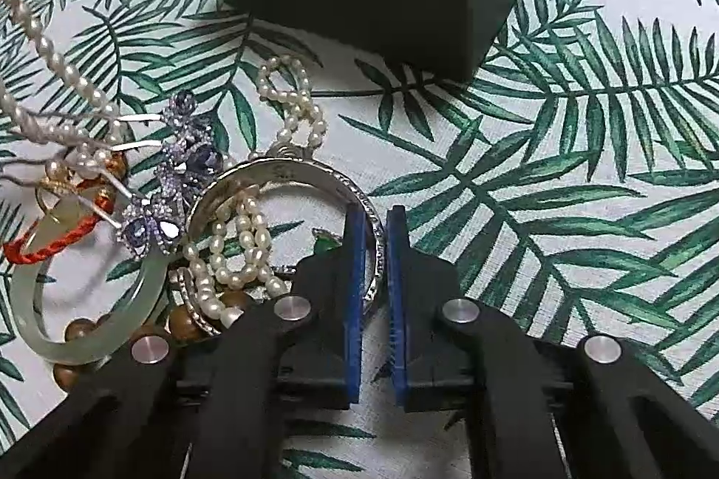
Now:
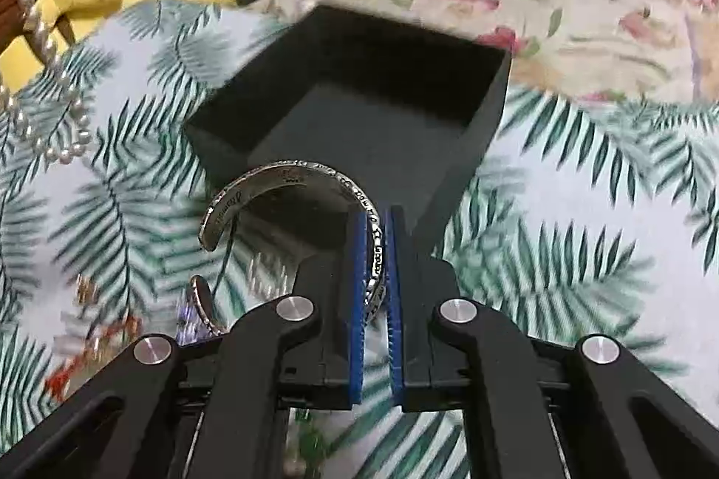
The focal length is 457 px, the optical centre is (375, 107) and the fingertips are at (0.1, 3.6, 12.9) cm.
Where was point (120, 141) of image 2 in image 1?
out of view
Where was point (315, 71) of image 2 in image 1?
out of view
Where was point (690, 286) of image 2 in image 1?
out of view
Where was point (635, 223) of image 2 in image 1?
out of view
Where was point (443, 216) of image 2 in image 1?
[504, 2]
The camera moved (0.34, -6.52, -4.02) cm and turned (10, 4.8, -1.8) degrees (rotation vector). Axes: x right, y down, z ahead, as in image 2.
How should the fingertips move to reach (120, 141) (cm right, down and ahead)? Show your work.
In image 1: out of view, so can't triangulate
Depth ≈ 28.9 cm
Right of the camera ≈ -18.2 cm
Down from the camera ≈ 2.4 cm
From the fingertips = (right, down, depth) − fingertips = (-18.2, 2.4, 28.9) − (0.1, 3.6, 12.9) = (-18.3, -1.2, 16.0) cm
Between the fingers? no
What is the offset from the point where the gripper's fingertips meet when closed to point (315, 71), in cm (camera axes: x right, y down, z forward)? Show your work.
In image 1: out of view, so can't triangulate
Depth ≈ 30.2 cm
Right of the camera = (x − centre x) × depth / focal length = (315 − 375) × 30.2 / 457 = -4.0 cm
Down from the camera = (y − centre y) × depth / focal length = (71 − 107) × 30.2 / 457 = -2.4 cm
From the fingertips = (right, down, depth) − fingertips = (-4.0, -2.4, 30.2) − (0.1, 3.6, 12.9) = (-4.1, -6.0, 17.3) cm
Between the fingers? no
